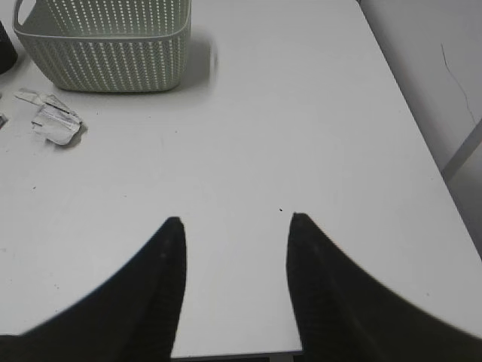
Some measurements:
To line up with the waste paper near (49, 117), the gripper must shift left.
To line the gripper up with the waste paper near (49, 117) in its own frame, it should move 21.7 cm to the left and 5.4 cm down.
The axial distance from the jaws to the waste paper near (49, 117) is 32.9 cm.
